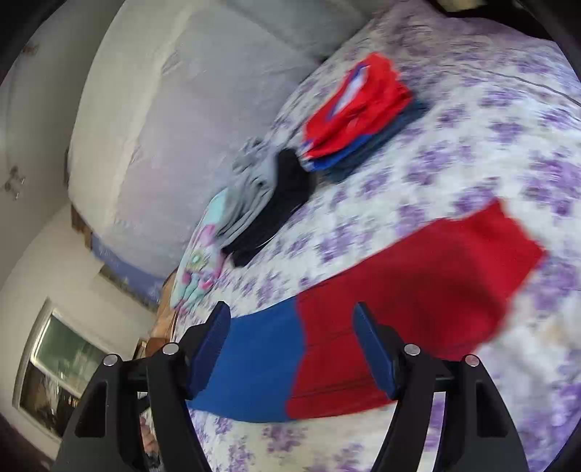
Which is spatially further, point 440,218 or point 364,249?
point 364,249

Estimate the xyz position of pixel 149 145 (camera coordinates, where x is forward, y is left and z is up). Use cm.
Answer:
(77.0, 63.5, 45.3)

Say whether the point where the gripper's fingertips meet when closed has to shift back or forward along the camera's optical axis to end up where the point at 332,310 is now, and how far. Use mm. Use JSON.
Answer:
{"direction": "forward", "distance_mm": 73}

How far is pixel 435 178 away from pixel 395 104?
12.4 centimetres

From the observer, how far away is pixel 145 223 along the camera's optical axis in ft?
3.424

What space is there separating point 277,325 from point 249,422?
131 millimetres

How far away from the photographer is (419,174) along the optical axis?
0.666ft

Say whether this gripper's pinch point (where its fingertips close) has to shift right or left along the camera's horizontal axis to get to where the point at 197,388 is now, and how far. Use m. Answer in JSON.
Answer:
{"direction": "left", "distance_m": 0.035}

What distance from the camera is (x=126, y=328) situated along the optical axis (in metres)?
1.448

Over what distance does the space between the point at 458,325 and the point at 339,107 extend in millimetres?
317

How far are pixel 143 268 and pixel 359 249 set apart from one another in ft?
5.175

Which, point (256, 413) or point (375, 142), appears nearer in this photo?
point (256, 413)

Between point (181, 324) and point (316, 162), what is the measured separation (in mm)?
760

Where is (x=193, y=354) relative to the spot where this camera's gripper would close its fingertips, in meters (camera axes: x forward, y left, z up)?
(-0.058, 0.038, -0.004)

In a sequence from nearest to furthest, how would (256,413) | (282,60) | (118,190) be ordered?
(256,413)
(282,60)
(118,190)

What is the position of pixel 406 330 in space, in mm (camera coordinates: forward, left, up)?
(130, -79, -57)

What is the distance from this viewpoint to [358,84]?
25.6 cm

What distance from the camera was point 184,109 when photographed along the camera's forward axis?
26.48 inches

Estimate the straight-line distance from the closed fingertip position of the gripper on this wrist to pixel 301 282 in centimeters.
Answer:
15.4

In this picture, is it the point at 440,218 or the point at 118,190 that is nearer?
the point at 440,218

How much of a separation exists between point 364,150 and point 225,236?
0.381 metres

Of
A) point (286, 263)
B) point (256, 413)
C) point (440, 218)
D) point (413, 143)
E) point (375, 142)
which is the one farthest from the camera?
point (286, 263)

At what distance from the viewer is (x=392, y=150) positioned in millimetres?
268

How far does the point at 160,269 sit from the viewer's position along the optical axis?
1292 mm

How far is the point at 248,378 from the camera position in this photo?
246 millimetres

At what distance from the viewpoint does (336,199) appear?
1.080 ft

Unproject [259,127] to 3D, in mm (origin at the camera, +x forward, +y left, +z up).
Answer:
(710, 114, 425)
